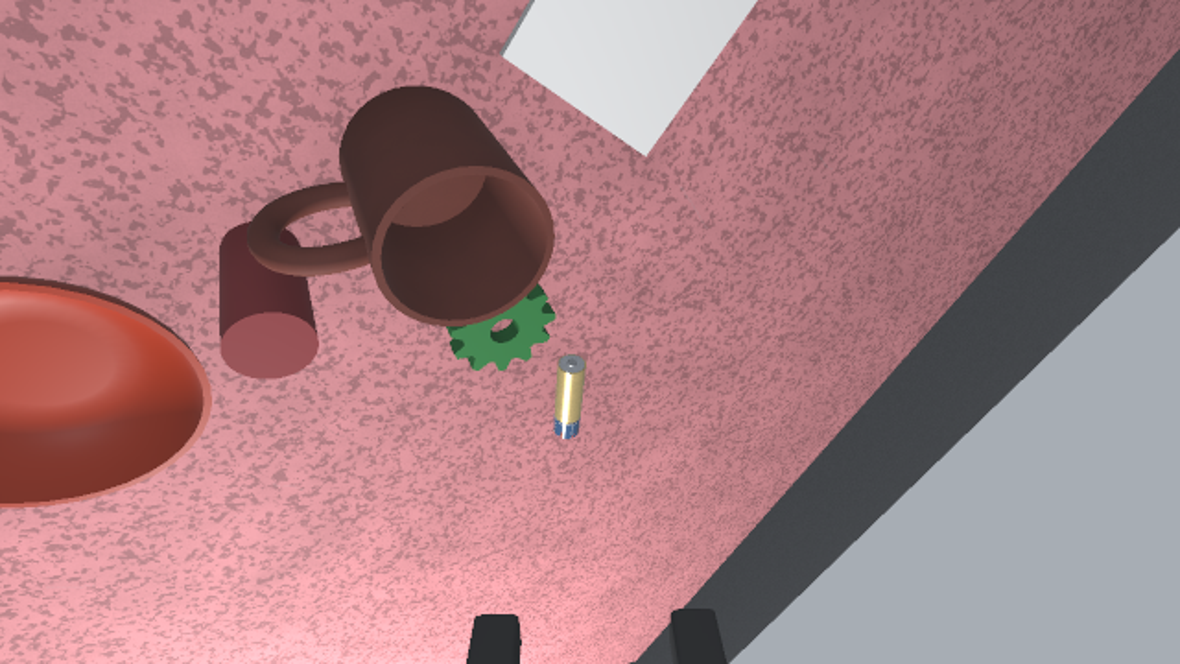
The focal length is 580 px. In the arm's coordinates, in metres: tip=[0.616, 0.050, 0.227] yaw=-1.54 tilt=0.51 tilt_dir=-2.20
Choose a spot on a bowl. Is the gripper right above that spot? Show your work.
Bowl: pixel (89, 393)
Spot straight below the gripper: (360, 106)
Error right in the image ≈ -0.144 m
Error up in the image ≈ -0.097 m
Image right, in the arm's axes = (cos(yaw), sin(yaw)) = (cos(-1.54), sin(-1.54)) = (0.031, -1.000)
Image up, in the arm's axes = (-sin(yaw), cos(yaw)) = (1.000, 0.031)
Move = error right × image right + error up × image up = -0.144 × (0.031, -1.000) + (-0.097) × (1.000, 0.031) = (-0.101, 0.141) m
New position = tip + move = (0.616, 0.050) + (-0.101, 0.141) = (0.515, 0.191) m
Distance to move = √((-0.101)² + 0.141²) = 0.173 m
Lined up (within 0.02 m)? 0.173 ≥ 0.02, so no
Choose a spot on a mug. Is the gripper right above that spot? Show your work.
Mug: pixel (441, 231)
Spot straight below the gripper: (360, 106)
Error right in the image ≈ 0.018 m
Error up in the image ≈ -0.058 m
Image right, in the arm's axes = (cos(yaw), sin(yaw)) = (cos(-1.54), sin(-1.54)) = (0.031, -1.000)
Image up, in the arm's axes = (-sin(yaw), cos(yaw)) = (1.000, 0.031)
Move = error right × image right + error up × image up = 0.018 × (0.031, -1.000) + (-0.058) × (1.000, 0.031) = (-0.057, -0.020) m
New position = tip + move = (0.616, 0.050) + (-0.057, -0.020) = (0.559, 0.030) m
Distance to move = √((-0.057)² + (-0.020)²) = 0.060 m
Lined up (within 0.02 m)? 0.060 ≥ 0.02, so no
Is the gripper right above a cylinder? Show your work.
Cylinder: pixel (262, 312)
Spot straight below the gripper: (360, 106)
Error right in the image ≈ -0.054 m
Error up in the image ≈ -0.037 m
Image right, in the arm's axes = (cos(yaw), sin(yaw)) = (cos(-1.54), sin(-1.54)) = (0.031, -1.000)
Image up, in the arm's axes = (-sin(yaw), cos(yaw)) = (1.000, 0.031)
Move = error right × image right + error up × image up = -0.054 × (0.031, -1.000) + (-0.037) × (1.000, 0.031) = (-0.039, 0.053) m
New position = tip + move = (0.616, 0.050) + (-0.039, 0.053) = (0.577, 0.103) m
Distance to move = √((-0.039)² + 0.053²) = 0.066 m
Lined up (within 0.02 m)? 0.066 ≥ 0.02, so no
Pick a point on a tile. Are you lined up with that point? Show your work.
Tile: pixel (624, 56)
Spot straight below the gripper: (360, 106)
Error right in the image ≈ 0.115 m
Error up in the image ≈ 0.002 m
Image right, in the arm's axes = (cos(yaw), sin(yaw)) = (cos(-1.54), sin(-1.54)) = (0.031, -1.000)
Image up, in the arm's axes = (-sin(yaw), cos(yaw)) = (1.000, 0.031)
Move = error right × image right + error up × image up = 0.115 × (0.031, -1.000) + 0.002 × (1.000, 0.031) = (0.006, -0.115) m
New position = tip + move = (0.616, 0.050) + (0.006, -0.115) = (0.622, -0.065) m
Distance to move = √(0.006² + (-0.115)²) = 0.115 m
Lined up (within 0.02 m)? 0.115 ≥ 0.02, so no
